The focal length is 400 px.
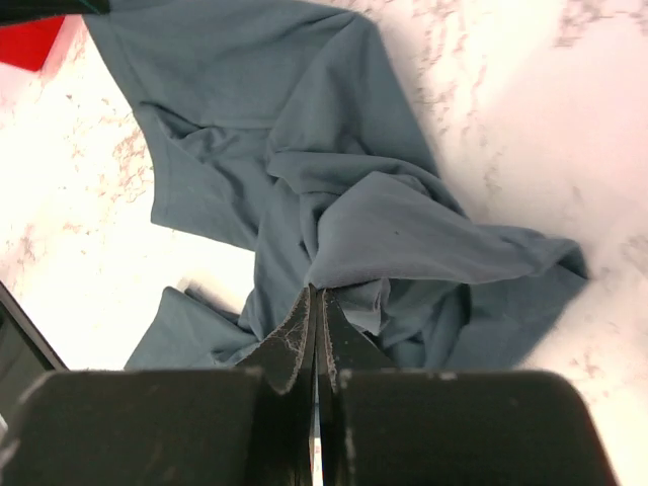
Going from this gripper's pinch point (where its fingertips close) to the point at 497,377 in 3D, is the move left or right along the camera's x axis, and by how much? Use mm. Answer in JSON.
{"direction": "right", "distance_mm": 17}

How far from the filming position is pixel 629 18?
26.5cm

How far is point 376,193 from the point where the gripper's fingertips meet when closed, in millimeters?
116

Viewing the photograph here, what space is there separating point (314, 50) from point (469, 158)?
15.1 centimetres

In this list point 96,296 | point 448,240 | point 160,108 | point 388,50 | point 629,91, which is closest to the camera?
point 448,240

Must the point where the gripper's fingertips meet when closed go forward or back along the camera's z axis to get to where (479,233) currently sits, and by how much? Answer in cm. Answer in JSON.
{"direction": "forward", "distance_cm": 9.2}

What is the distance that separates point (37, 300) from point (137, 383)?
0.61 metres

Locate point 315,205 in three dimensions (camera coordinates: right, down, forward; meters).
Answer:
(-0.005, -0.031, 0.316)

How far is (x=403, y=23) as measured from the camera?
326mm

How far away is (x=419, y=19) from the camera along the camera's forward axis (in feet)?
1.05

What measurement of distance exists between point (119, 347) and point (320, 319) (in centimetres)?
43.7

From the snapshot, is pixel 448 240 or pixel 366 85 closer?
pixel 448 240

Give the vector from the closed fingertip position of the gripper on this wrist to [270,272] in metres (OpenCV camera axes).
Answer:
(-0.045, 0.006, 0.215)

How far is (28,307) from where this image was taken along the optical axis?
0.53 m

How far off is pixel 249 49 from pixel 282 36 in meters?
0.03

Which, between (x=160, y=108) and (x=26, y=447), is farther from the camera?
(x=160, y=108)

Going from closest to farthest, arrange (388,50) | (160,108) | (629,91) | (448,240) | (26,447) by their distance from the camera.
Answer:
(26,447)
(448,240)
(629,91)
(388,50)
(160,108)

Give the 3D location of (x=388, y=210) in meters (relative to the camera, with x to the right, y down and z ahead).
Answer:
(0.039, -0.020, 0.234)

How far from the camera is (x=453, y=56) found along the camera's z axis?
1.018ft

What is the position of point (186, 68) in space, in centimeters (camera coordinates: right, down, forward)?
(-11.6, -15.0, 33.6)

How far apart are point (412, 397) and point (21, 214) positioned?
0.66 m

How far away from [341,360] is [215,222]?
34.4cm

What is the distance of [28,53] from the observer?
0.49 m

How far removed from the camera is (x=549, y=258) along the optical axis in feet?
0.80

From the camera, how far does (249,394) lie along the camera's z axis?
34 millimetres

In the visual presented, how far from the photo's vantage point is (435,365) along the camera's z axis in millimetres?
289

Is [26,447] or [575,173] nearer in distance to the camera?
[26,447]
